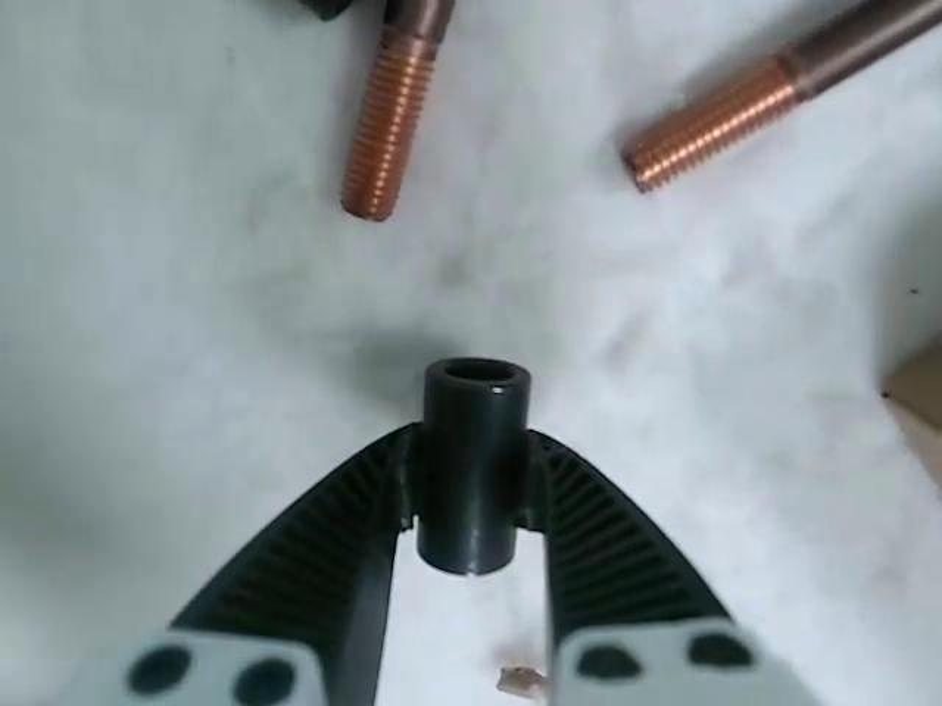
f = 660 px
Let's figure out how wide the black sleeve is. Report lengths in cm. Answer in a sentence.
It measures about 2.0cm.
Let me know the length of the black sleeve. Report lengths in cm. Answer in a sentence.
My estimate is 4.1cm.
So how far away from us is the black sleeve in this picture in cm? Tell me briefly.
Estimated at 11.5cm.
